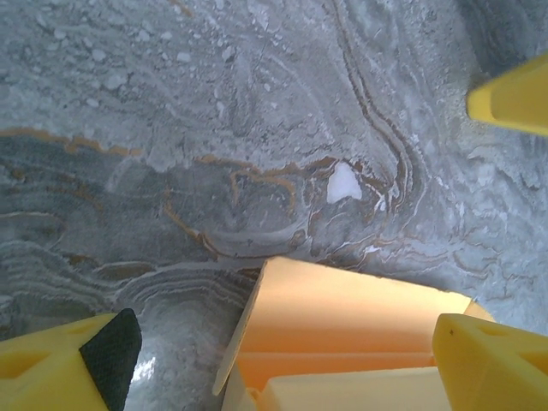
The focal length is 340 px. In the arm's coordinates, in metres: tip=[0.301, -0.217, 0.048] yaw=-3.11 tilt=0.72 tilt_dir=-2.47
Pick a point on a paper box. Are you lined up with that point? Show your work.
Paper box: pixel (314, 318)
Spot straight below the gripper: (227, 299)
Offset right in the image ≈ 0.039 m
Offset up in the image ≈ -0.015 m
Image right, in the arm's axes = (cos(yaw), sin(yaw)) = (cos(-3.11), sin(-3.11)) = (-1.000, -0.032)
Image up, in the arm's axes = (-sin(yaw), cos(yaw)) = (0.032, -1.000)
Move = offset right * image right + offset up * image up = 0.039 * (-1.000, -0.032) + (-0.015) * (0.032, -1.000) = (-0.039, 0.014) m
Goal = tip + move = (0.301, -0.217) + (-0.039, 0.014) = (0.262, -0.203) m
Length of the move = sqrt((-0.039)^2 + 0.014^2) = 0.041 m
Lined up (within 0.02 m)? 0.041 >= 0.02, so no
